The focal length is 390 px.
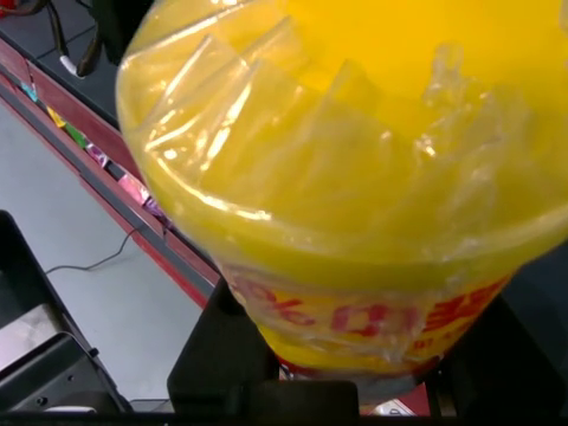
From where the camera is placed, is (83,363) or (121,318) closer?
(83,363)

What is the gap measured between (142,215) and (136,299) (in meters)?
0.478

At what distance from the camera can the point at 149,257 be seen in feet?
4.525

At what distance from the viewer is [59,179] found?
1.557m

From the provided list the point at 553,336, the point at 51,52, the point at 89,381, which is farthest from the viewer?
the point at 51,52

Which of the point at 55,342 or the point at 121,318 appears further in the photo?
the point at 121,318

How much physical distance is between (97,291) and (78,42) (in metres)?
0.992

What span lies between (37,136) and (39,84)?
51.58 inches

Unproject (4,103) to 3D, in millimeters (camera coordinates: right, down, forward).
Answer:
(-1194, -469, 1750)

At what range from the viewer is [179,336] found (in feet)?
4.018

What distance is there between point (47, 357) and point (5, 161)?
1.485m

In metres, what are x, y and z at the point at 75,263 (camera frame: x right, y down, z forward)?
(-0.716, 0.174, 1.391)

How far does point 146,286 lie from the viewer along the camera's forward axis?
52.28 inches

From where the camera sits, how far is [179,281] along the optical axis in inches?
50.15

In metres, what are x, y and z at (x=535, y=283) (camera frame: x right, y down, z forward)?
(0.172, 0.048, 0.254)

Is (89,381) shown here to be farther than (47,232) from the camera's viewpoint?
No

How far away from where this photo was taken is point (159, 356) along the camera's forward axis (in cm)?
119.9

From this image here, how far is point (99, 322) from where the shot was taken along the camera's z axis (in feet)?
4.209

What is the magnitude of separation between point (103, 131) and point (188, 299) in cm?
92.4

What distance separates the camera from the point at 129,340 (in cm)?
123.9

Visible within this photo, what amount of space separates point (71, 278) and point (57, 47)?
1033mm

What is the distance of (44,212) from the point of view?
4.892 ft

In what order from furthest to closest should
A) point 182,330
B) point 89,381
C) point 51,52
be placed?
point 182,330
point 51,52
point 89,381
